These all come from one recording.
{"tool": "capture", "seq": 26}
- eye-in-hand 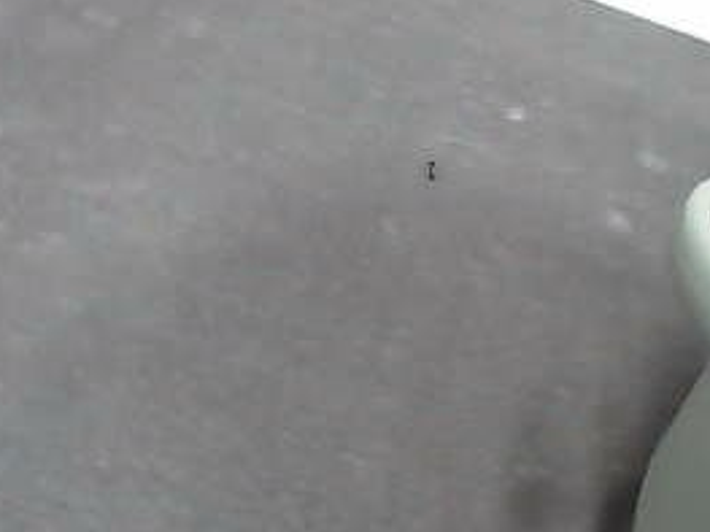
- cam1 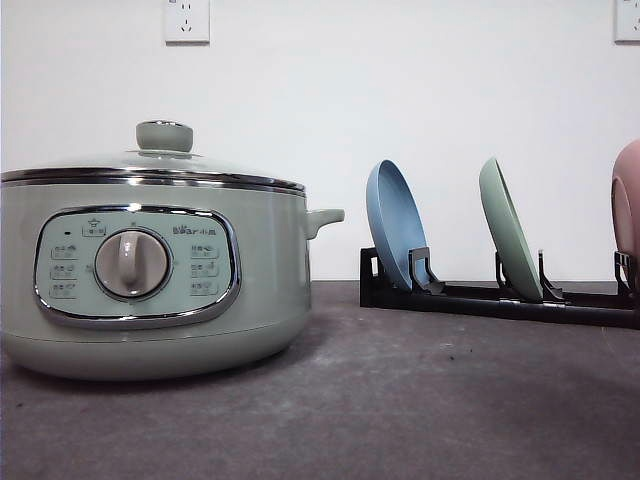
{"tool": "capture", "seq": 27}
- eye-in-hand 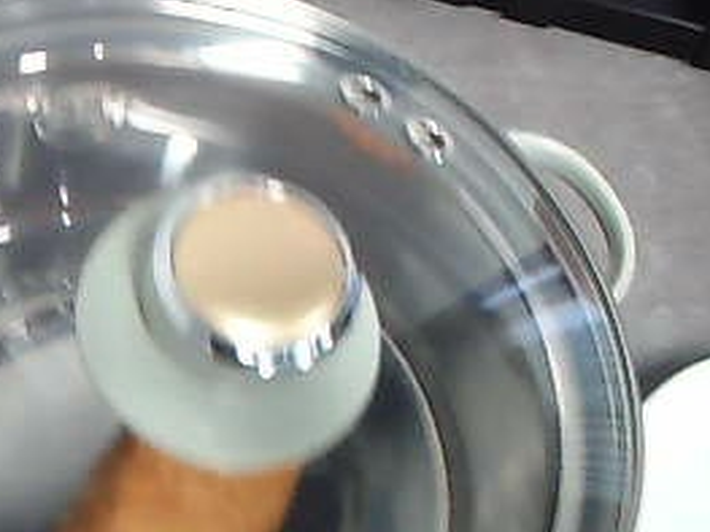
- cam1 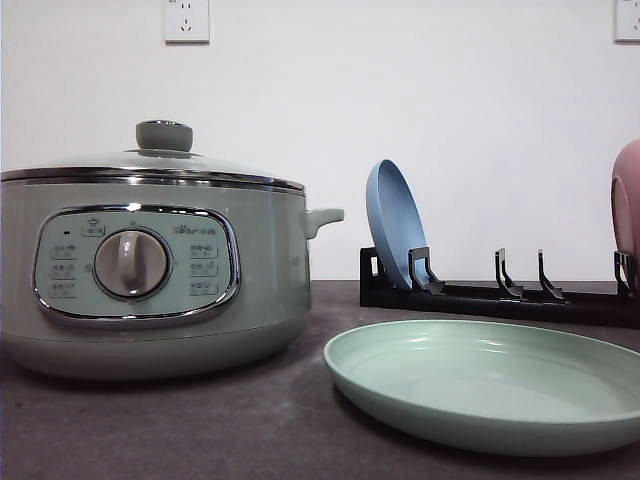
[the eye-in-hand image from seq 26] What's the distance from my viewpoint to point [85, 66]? 18.6 inches
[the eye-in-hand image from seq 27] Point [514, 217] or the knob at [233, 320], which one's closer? the knob at [233, 320]
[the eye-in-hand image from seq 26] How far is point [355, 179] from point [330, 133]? 1.3 inches
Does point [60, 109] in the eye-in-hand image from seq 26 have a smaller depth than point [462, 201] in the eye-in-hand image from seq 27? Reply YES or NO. NO
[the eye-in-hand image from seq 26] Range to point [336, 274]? 15.7 inches
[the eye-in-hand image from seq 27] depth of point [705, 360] 21.5 inches
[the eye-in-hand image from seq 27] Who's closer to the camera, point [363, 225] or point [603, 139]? point [363, 225]
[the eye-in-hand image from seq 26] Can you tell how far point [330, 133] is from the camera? 19.0 inches
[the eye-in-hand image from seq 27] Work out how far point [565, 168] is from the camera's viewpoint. 16.1 inches
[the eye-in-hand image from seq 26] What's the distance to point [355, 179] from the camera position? 18.0 inches
